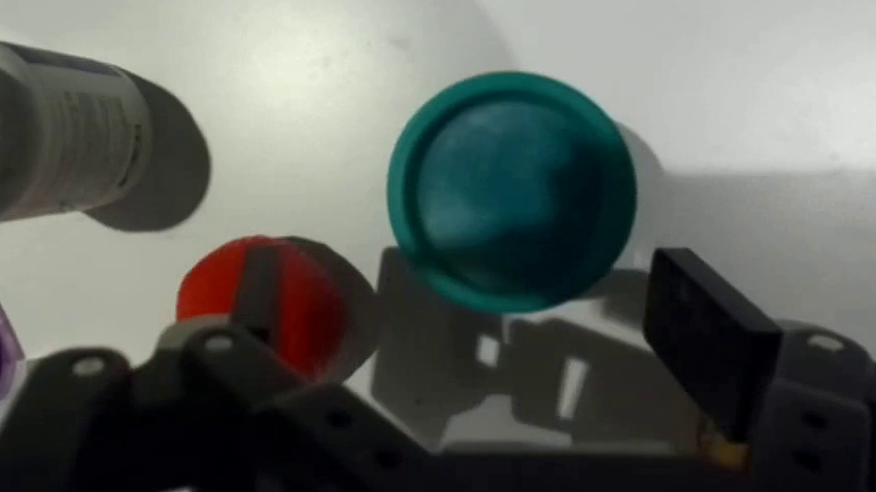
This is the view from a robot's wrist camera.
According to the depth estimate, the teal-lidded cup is 158 mm from the camera.
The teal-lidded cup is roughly 51 mm across.
